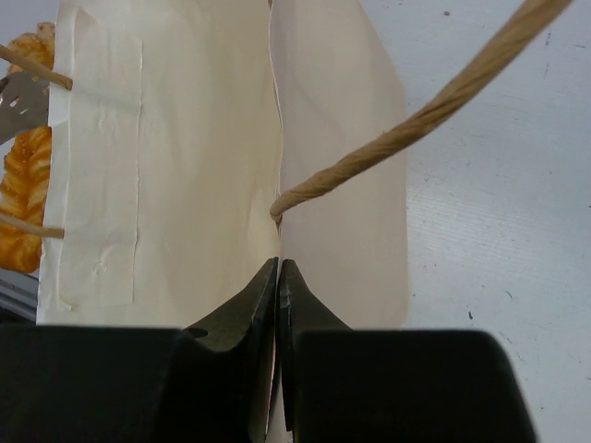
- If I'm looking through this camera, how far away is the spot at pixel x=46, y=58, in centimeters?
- 46.6 centimeters
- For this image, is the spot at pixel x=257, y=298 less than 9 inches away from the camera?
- Yes
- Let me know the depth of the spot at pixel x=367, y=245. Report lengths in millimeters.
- 393 millimeters
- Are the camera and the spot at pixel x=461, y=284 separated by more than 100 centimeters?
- No
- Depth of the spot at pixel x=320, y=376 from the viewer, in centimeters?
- 3.1 centimeters
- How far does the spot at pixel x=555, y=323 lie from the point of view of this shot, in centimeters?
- 37.3 centimeters
